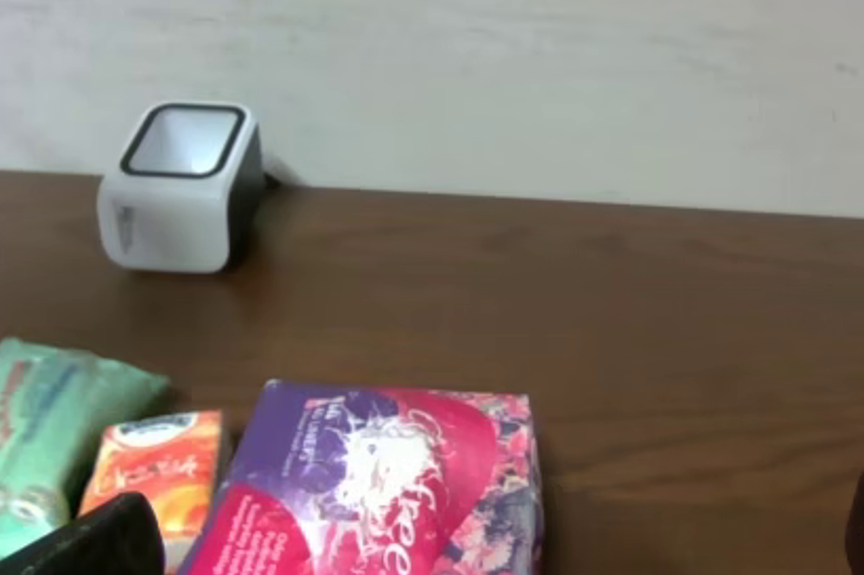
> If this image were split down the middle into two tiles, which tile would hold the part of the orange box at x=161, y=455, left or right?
left
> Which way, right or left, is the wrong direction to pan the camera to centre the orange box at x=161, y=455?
right
